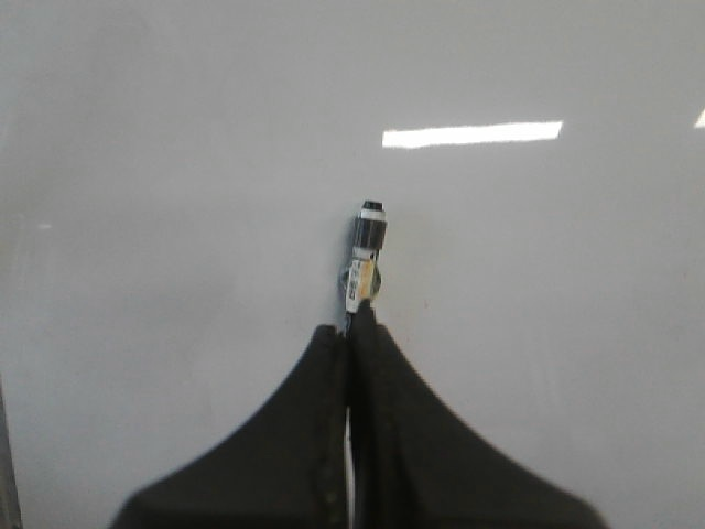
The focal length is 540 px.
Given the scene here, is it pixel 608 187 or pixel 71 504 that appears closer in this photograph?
pixel 608 187

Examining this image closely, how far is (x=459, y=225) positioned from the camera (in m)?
0.401

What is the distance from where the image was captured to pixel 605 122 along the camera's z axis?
392 mm

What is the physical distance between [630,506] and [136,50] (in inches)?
20.07

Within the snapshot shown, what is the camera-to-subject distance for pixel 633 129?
393 millimetres

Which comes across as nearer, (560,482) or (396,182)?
(396,182)

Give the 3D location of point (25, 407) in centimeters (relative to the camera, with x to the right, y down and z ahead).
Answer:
(-25.1, 12.8, 41.7)

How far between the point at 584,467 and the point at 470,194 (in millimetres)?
235

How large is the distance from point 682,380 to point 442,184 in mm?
239

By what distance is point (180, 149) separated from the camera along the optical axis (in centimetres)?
39.1

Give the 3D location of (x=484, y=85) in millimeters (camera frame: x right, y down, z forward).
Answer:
(93, -110, 388)

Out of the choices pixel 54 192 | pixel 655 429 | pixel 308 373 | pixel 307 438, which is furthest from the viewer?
pixel 655 429

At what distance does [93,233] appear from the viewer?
0.398 meters

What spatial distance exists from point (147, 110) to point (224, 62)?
0.065m

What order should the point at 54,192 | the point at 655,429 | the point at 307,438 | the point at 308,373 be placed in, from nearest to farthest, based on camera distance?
the point at 307,438
the point at 308,373
the point at 54,192
the point at 655,429

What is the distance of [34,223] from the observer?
397 millimetres

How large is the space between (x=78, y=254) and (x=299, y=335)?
173 mm

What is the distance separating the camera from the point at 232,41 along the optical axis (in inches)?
15.02

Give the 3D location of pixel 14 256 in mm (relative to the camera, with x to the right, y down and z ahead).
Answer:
(-249, 12, 400)

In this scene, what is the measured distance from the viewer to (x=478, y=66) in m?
0.386

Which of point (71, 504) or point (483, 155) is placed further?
point (71, 504)

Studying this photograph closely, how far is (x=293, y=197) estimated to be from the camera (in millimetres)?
397
